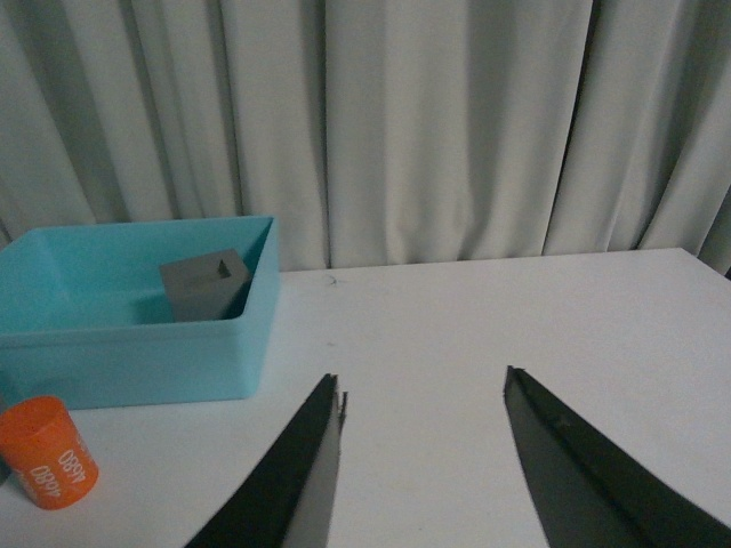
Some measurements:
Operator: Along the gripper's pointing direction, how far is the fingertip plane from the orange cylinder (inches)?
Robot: 5.8 inches.
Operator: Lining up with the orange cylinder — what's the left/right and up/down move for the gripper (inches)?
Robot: Left: 9.7 inches, then down: 8.1 inches.
